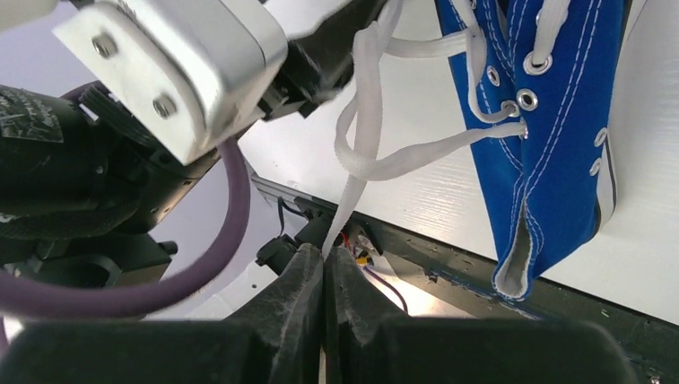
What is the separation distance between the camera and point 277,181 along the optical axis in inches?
28.41

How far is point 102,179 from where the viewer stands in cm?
16.5

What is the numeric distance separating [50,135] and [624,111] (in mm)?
250

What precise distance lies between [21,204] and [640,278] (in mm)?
339

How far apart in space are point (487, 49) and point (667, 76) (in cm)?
7.6

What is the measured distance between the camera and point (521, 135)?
17.3 centimetres

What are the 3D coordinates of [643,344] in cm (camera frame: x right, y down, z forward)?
(23.2, 11.6, 29.6)

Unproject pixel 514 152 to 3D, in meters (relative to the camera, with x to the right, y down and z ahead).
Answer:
(0.087, -0.019, 0.194)

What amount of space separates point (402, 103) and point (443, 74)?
5.5 cm

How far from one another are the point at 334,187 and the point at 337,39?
376 millimetres

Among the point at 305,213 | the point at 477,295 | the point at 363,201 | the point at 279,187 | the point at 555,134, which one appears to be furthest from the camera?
the point at 279,187

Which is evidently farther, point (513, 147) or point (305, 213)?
point (305, 213)

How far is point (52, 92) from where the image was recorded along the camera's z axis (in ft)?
2.008

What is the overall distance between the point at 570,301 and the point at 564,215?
0.179 meters

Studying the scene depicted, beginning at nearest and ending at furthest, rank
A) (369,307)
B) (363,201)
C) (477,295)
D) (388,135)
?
(369,307), (388,135), (477,295), (363,201)

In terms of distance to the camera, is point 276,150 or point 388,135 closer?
point 388,135

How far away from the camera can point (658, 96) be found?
17.3 centimetres

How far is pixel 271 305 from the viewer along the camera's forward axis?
0.271 feet

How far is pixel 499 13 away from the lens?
0.152m

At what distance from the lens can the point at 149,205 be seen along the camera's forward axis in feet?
0.640

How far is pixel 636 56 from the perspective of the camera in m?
0.169

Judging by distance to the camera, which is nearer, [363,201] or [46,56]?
[363,201]

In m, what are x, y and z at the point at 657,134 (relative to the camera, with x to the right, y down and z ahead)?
(0.150, -0.027, 0.184)
